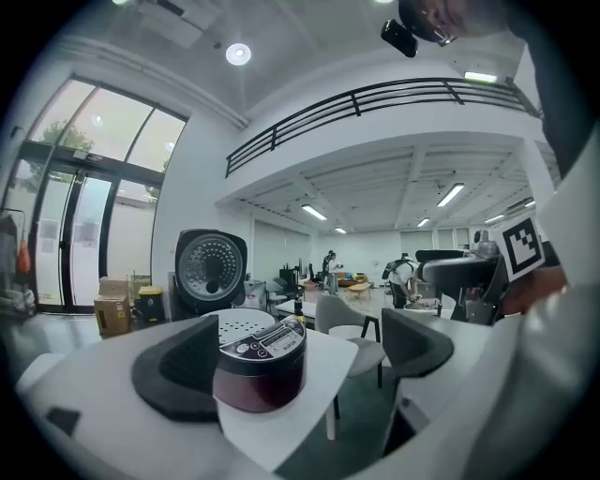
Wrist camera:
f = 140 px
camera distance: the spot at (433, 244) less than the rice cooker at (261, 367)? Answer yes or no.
No.
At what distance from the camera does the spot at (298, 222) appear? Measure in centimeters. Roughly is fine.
About 570 cm.
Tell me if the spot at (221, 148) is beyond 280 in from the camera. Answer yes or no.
No.
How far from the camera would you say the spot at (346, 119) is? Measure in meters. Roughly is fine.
About 1.50 m.
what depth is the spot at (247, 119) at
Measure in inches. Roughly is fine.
About 118 in.
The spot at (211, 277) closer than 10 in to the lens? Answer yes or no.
No.
